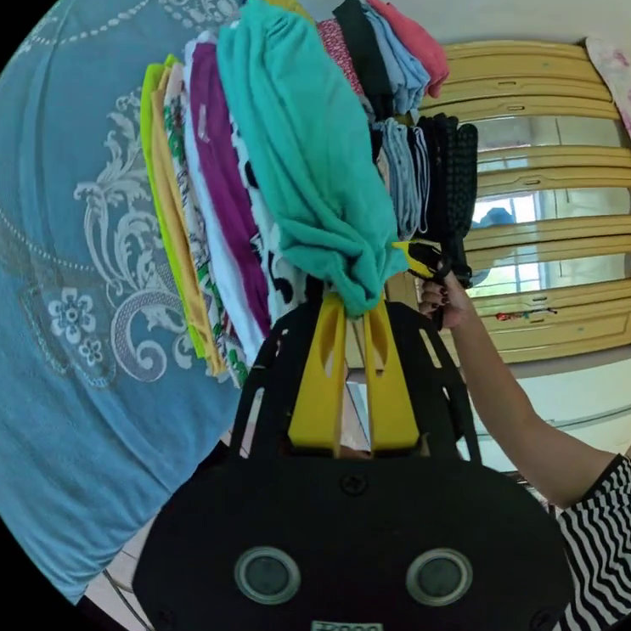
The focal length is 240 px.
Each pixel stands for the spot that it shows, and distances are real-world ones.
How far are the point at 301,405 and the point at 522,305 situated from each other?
63.38 inches

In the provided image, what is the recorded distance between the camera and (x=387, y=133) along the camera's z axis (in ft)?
2.034

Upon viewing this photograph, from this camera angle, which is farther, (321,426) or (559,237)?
(559,237)

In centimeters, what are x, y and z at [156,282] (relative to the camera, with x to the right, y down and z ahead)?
(-16.1, -3.1, 21.3)

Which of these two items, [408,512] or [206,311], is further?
[206,311]

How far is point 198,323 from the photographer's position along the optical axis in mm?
218

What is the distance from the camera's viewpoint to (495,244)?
3.381 feet

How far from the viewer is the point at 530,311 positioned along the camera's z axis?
1.068m

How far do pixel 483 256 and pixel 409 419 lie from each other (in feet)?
4.728

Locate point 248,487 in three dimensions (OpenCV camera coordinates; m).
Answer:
(-0.018, 0.042, 0.049)

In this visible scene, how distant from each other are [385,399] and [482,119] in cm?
133.1

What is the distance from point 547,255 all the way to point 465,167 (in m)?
0.842

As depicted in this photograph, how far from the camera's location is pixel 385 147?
2.100ft

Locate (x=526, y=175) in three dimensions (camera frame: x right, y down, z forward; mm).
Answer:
(1004, -688, 726)

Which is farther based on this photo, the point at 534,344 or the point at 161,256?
the point at 534,344

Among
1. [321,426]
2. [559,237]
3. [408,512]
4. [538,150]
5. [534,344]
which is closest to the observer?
[408,512]

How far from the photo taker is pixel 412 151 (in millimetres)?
613

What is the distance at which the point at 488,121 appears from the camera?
0.702 metres

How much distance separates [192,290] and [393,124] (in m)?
0.809

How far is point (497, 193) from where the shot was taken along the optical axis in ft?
2.819

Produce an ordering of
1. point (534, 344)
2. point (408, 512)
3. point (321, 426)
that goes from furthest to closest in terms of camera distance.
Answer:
point (534, 344) > point (321, 426) > point (408, 512)

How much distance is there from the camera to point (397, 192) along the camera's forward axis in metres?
0.665

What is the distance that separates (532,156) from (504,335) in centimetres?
110.0
